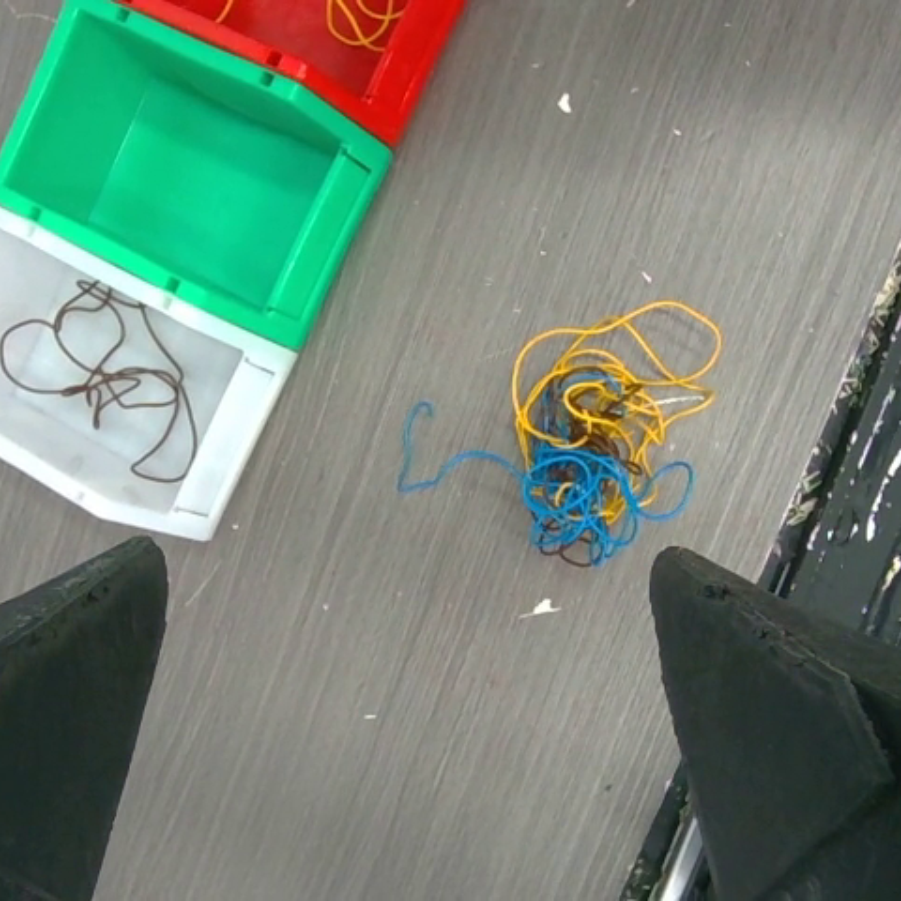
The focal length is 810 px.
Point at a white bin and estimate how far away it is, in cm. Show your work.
Position in the image: (17, 273)
Opposite edges: (40, 482), (140, 280)
Span in the image = √((140 - 40)² + (482 - 280)²) = 225 px
Real span ≈ 12.0 cm
Depth = focal length × real span / span in the image = 810 × 12.0 / 225 = 43.2 cm
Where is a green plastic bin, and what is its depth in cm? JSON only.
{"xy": [177, 158], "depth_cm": 48.8}
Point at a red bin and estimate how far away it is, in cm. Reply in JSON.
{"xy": [404, 55], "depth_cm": 42.1}
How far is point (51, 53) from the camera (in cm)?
42.0
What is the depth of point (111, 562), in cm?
12.7
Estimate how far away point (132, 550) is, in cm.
13.5
